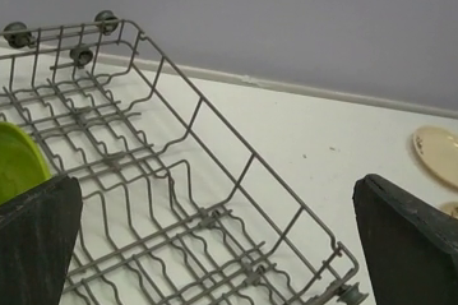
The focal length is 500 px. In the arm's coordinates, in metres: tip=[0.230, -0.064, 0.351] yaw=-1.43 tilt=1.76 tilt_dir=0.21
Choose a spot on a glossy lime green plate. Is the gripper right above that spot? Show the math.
Glossy lime green plate: pixel (8, 163)
Going straight down, the gripper lands: below the image
Offset right in the image ≈ -0.120 m
Offset up in the image ≈ 0.210 m
Image right, in the arm's axes = (cos(yaw), sin(yaw)) = (cos(-1.43), sin(-1.43)) = (0.140, -0.990)
Image up, in the arm's axes = (-sin(yaw), cos(yaw)) = (0.990, 0.140)
Move = offset right · image right + offset up · image up = -0.120 · (0.140, -0.990) + 0.210 · (0.990, 0.140) = (0.191, 0.148) m
Goal = tip + move = (0.230, -0.064) + (0.191, 0.148) = (0.421, 0.084) m
Length of the move = √(0.191² + 0.148²) = 0.242 m
Lined up (within 0.02 m)? 0.242 ≥ 0.02, so no
